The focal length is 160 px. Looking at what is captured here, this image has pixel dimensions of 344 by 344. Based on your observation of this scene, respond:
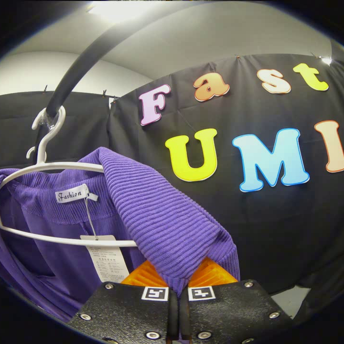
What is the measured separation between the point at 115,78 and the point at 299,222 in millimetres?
2690

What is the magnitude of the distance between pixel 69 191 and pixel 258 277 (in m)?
1.104

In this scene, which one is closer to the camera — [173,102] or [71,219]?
[71,219]

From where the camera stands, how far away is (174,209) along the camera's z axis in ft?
0.388

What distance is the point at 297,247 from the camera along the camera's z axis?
0.550 meters

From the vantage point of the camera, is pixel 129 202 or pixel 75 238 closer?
pixel 129 202

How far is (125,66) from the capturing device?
1.967 meters

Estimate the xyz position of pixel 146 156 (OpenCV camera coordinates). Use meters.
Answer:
(-0.184, -0.131, 1.079)

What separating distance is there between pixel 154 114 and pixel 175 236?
1.106 m

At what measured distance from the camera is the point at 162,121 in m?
1.028

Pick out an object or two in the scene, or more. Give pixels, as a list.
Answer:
- hanger (53, 167)

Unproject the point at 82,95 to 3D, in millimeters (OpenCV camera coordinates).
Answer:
(-852, -819, 1087)

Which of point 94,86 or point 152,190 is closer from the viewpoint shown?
point 152,190

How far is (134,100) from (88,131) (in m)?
0.490

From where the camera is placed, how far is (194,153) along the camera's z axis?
2.997 ft

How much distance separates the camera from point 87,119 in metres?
1.112

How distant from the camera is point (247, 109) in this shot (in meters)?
0.732

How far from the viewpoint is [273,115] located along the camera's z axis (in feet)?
2.135
